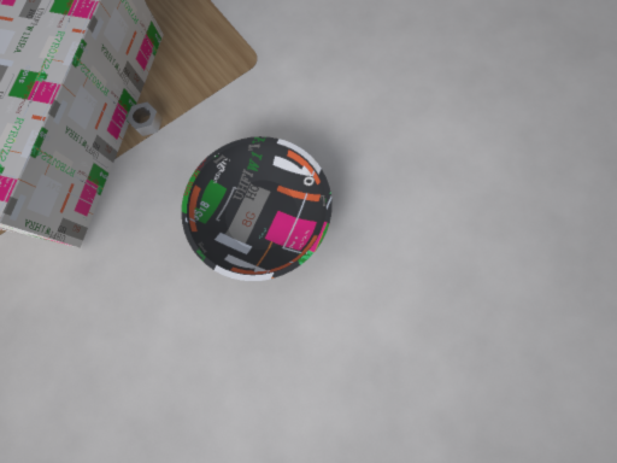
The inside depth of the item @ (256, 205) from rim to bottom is 2.5 cm.
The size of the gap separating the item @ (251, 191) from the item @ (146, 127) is 7.6 cm.
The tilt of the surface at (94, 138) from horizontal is 90°.
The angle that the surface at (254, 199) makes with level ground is 0°.
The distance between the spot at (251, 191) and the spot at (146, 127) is 11.9 cm.
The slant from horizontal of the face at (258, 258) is 37°.
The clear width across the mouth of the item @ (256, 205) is 11.4 cm.
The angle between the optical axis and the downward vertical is 15°.
